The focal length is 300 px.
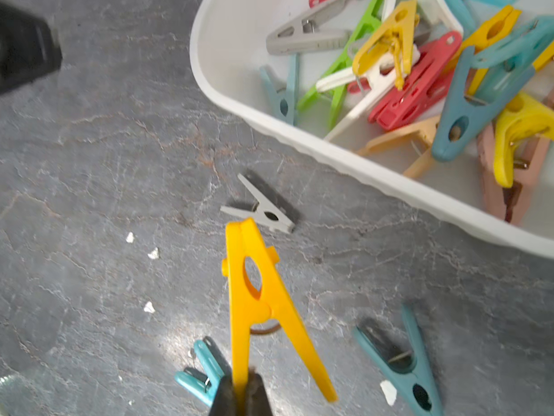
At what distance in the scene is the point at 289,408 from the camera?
195 millimetres

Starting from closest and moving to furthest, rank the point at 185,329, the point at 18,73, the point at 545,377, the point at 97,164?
the point at 18,73, the point at 545,377, the point at 185,329, the point at 97,164

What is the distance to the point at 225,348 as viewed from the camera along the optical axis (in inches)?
8.35

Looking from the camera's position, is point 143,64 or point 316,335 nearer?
point 316,335

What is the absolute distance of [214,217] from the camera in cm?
23.4

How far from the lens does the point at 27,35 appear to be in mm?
85

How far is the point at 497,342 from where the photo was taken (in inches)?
7.05

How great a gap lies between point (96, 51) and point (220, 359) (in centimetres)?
31.1

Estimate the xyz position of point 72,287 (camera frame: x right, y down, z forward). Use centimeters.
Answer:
(-19.1, 6.9, 25.6)

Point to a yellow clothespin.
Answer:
[253, 288]

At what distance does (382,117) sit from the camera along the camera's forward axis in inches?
7.99

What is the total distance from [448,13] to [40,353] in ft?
1.318

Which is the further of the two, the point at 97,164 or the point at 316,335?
the point at 97,164

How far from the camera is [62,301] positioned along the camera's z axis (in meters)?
0.256

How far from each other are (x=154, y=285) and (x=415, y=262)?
0.190 m

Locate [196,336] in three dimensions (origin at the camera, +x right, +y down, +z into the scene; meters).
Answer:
(-0.061, 0.091, 0.219)

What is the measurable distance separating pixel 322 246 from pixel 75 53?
326mm

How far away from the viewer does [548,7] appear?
0.201 meters
